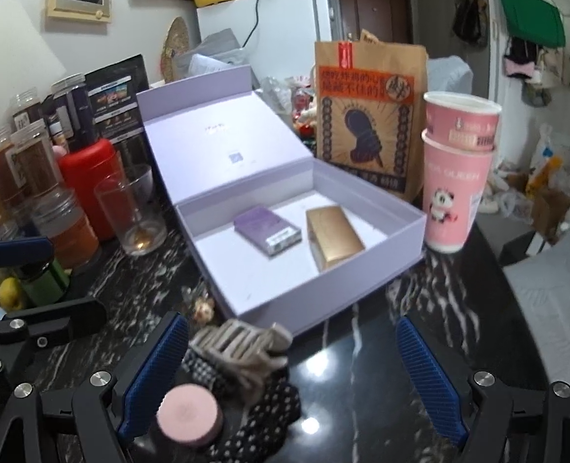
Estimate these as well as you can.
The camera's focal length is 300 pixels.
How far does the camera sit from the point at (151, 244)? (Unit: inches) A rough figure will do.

16 inches

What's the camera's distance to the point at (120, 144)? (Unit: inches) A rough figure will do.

19 inches

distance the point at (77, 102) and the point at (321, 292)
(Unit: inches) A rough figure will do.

17 inches

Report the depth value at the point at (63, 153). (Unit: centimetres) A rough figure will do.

40 centimetres

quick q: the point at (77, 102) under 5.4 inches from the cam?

no

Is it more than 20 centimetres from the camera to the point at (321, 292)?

yes

